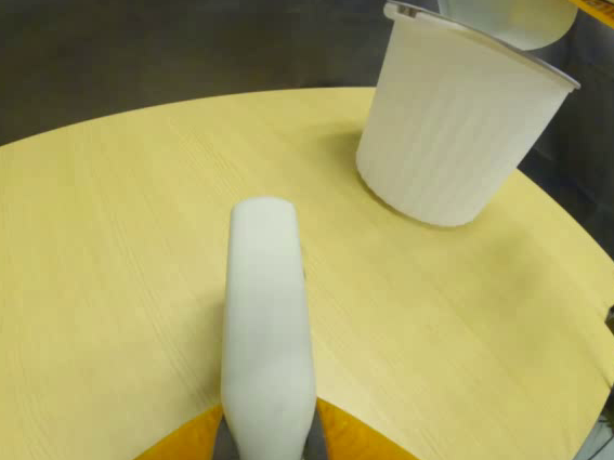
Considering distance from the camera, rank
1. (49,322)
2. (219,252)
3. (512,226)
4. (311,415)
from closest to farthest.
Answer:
(311,415), (49,322), (219,252), (512,226)

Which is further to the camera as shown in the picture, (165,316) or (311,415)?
(165,316)

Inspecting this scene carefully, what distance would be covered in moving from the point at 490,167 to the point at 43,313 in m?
0.430

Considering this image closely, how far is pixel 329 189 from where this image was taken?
1.256 ft

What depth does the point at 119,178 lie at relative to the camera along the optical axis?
322mm

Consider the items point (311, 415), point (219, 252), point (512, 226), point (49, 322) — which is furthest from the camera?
point (512, 226)

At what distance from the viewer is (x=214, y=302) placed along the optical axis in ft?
0.831

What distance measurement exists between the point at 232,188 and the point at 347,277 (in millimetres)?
155

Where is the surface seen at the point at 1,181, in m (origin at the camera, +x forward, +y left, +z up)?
(0.278, 0.351, 0.074)

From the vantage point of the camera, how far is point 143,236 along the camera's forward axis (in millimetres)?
277

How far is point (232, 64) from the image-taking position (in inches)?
17.70

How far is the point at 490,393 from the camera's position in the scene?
24.5cm

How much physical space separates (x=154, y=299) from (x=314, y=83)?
515 mm

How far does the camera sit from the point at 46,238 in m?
0.247

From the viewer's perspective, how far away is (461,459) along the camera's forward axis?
197mm

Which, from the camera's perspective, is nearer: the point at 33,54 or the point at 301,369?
the point at 301,369

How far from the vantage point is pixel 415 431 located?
0.211 metres

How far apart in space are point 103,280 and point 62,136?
0.272 metres

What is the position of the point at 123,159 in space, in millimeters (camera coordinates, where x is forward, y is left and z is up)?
(344, 206, 95)

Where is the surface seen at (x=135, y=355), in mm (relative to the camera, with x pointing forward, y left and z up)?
(205, 119, -100)

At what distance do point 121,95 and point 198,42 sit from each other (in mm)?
134

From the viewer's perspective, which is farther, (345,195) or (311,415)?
(345,195)

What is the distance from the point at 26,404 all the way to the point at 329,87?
0.680 metres
